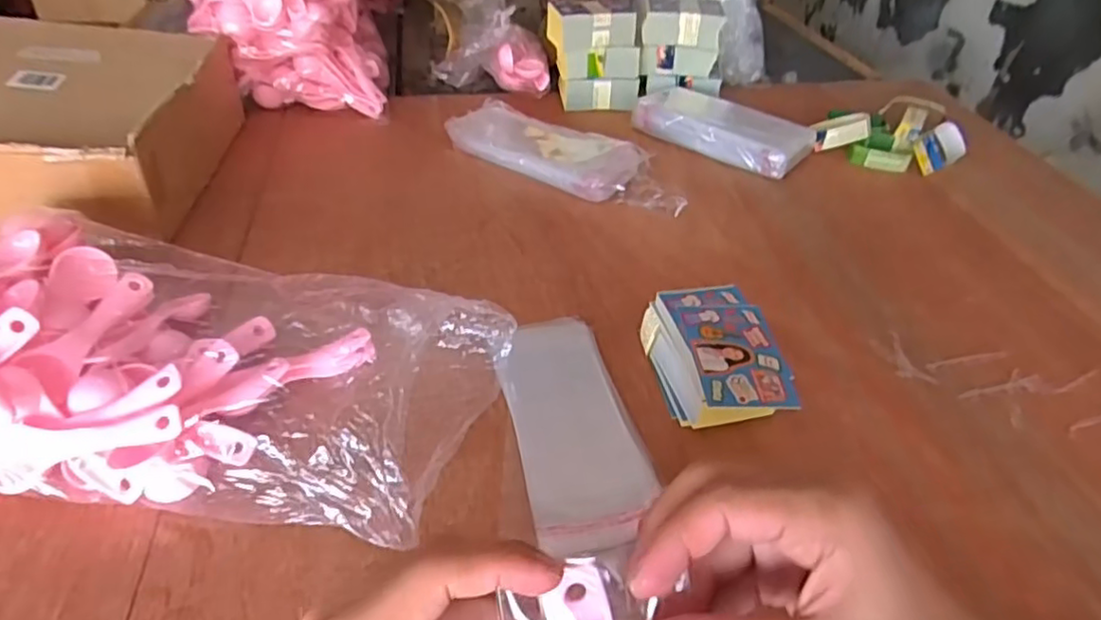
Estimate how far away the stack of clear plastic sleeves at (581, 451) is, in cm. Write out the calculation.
Endpoints: (553, 319), (607, 550)
Physical span ~ 16.1 cm
Apparent span = sqrt((607 - 553)**2 + (550 - 319)**2) = 237 px
Focal length ~ 650 px
Depth = focal length * physical span / apparent span = 650 * 16.1 / 237 = 44.2 cm
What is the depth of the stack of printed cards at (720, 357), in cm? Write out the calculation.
Endpoints: (702, 287), (733, 422)
Physical span ~ 9.8 cm
Apparent span = sqrt((733 - 702)**2 + (422 - 287)**2) = 139 px
Depth = focal length * physical span / apparent span = 650 * 9.8 / 139 = 45.8 cm
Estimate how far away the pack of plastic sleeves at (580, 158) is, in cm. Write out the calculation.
Endpoints: (444, 124), (687, 200)
Physical span ~ 27.4 cm
Apparent span = sqrt((687 - 444)**2 + (200 - 124)**2) = 255 px
Depth = focal length * physical span / apparent span = 650 * 27.4 / 255 = 69.8 cm
